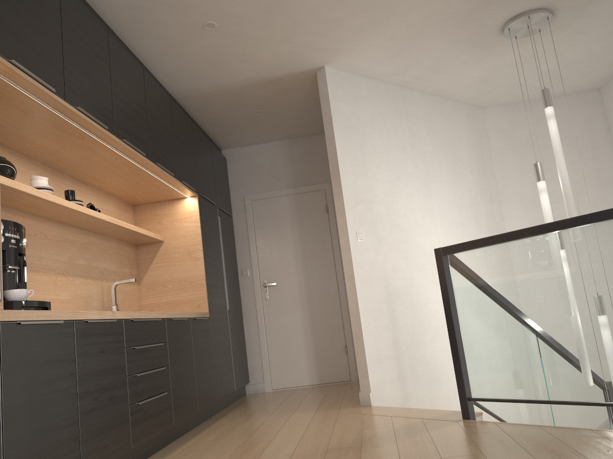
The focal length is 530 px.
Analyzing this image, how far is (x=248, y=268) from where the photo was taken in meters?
5.79

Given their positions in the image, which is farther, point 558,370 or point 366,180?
point 366,180

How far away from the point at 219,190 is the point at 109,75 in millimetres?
2345

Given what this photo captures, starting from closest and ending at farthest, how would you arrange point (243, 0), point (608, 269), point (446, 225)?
1. point (608, 269)
2. point (243, 0)
3. point (446, 225)

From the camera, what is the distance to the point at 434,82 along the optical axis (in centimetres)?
495

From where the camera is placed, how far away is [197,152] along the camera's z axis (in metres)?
4.87

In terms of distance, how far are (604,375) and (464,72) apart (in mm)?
3131

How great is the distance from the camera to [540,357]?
8.95 ft

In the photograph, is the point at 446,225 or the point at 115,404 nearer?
the point at 115,404

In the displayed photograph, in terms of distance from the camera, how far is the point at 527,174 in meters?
5.59

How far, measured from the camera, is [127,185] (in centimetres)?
412

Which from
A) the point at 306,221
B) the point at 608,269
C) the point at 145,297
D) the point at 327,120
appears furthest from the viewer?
the point at 306,221

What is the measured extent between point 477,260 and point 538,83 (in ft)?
10.2

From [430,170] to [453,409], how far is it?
6.95ft

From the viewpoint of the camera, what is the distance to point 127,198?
4.50 m

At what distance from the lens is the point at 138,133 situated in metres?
3.54

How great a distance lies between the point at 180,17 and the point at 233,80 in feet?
3.26

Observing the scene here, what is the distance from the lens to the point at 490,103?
5645mm

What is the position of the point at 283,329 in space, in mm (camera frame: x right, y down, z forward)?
(-245, 1065, 5637)

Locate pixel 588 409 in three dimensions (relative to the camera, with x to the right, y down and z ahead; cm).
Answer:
(207, 132, 391)

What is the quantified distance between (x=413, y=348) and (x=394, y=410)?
0.78m

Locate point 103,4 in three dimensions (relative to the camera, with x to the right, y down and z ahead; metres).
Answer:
(-1.23, -1.36, 3.21)

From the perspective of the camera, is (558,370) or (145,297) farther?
(145,297)
